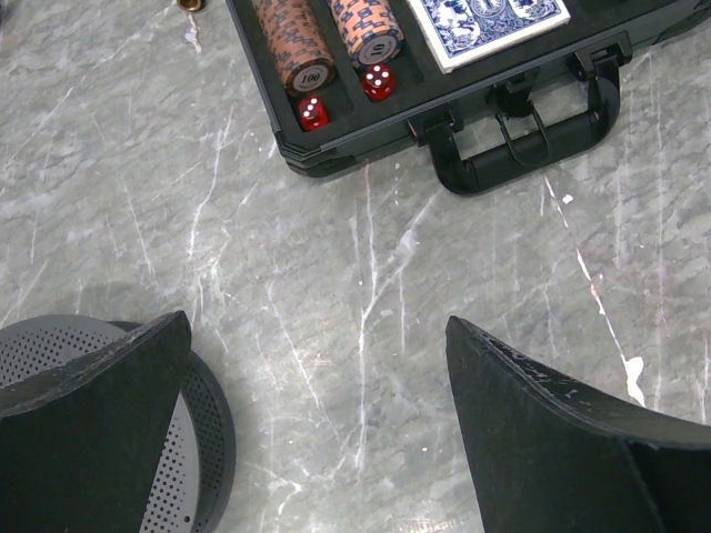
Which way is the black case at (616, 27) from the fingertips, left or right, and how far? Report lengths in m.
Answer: 0.190 right
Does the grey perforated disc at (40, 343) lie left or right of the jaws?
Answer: left
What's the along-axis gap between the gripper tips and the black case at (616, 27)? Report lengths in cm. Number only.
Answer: 24.5
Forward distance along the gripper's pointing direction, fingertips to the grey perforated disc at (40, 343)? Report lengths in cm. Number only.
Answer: 7.6
